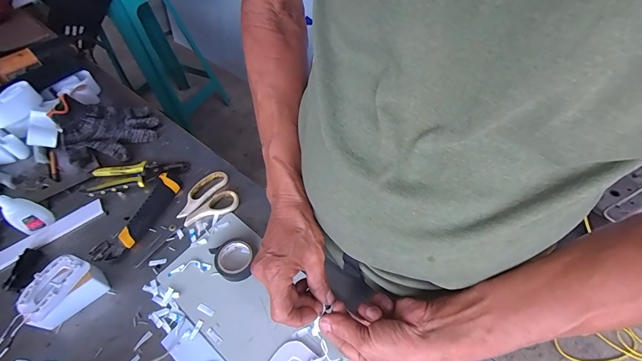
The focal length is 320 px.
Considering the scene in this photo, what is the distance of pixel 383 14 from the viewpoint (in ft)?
0.62

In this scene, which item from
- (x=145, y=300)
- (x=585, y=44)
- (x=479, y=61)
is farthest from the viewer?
(x=145, y=300)

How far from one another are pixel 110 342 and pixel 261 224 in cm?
24.4

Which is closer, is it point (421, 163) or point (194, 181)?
point (421, 163)

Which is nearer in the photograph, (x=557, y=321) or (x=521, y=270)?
(x=557, y=321)

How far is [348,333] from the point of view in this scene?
32.3 cm

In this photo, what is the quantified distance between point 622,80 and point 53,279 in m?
0.59

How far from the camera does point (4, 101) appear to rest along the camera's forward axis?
1.961 feet

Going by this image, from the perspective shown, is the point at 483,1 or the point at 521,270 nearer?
the point at 483,1

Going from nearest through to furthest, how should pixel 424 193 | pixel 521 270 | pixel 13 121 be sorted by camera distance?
pixel 424 193, pixel 521 270, pixel 13 121

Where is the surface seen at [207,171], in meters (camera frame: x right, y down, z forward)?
(-0.204, -0.017, 0.572)

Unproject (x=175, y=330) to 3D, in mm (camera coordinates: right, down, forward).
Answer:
(-188, 193, 410)

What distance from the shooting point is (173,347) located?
39.8cm

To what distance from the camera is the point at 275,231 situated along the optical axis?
33.6cm

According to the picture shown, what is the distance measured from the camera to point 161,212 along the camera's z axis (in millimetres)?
518

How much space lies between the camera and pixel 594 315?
24.9cm

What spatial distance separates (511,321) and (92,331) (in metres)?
0.49

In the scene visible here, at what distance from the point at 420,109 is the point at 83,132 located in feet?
2.16

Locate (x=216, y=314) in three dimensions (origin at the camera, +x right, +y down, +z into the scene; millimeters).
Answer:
(-136, 175, 416)

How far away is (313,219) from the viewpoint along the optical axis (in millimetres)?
350

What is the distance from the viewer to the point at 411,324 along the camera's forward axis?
0.30 m

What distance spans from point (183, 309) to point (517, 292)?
15.45 inches

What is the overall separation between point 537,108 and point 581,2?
0.183 feet
